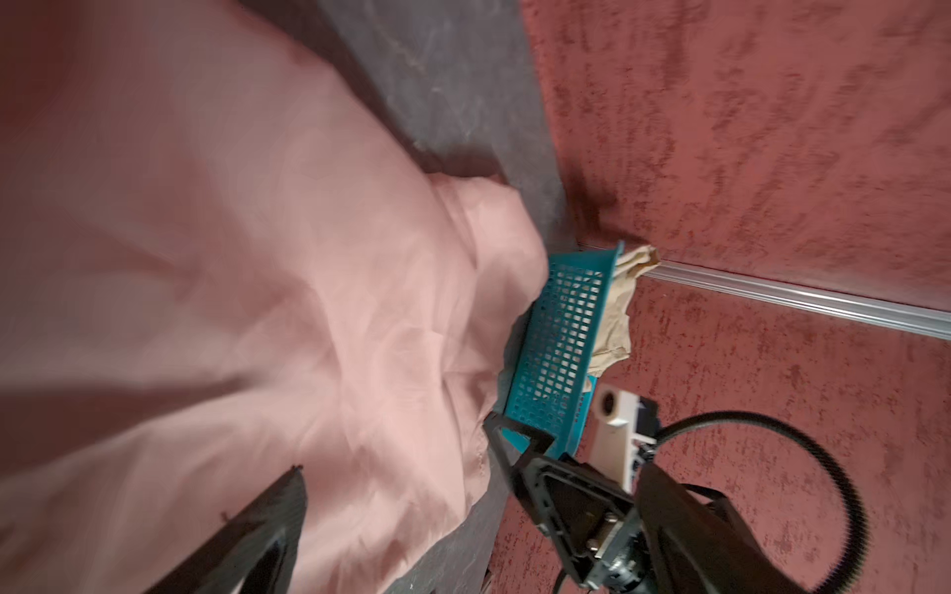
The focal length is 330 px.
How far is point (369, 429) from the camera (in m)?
0.203
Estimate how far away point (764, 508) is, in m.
0.613
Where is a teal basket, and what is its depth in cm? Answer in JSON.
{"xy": [550, 401], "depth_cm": 47.8}
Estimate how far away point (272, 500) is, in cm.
8.0
